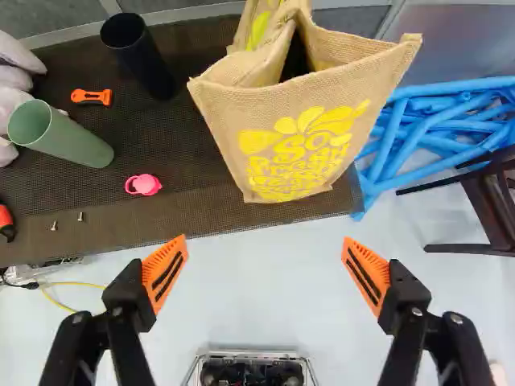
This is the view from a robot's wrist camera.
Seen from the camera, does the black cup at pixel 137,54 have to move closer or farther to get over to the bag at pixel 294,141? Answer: Closer
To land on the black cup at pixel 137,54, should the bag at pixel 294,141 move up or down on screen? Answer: Up
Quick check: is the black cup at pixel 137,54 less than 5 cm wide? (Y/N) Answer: N
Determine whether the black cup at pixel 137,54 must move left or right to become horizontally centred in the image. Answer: Right
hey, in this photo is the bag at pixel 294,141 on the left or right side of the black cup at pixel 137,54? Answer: Right
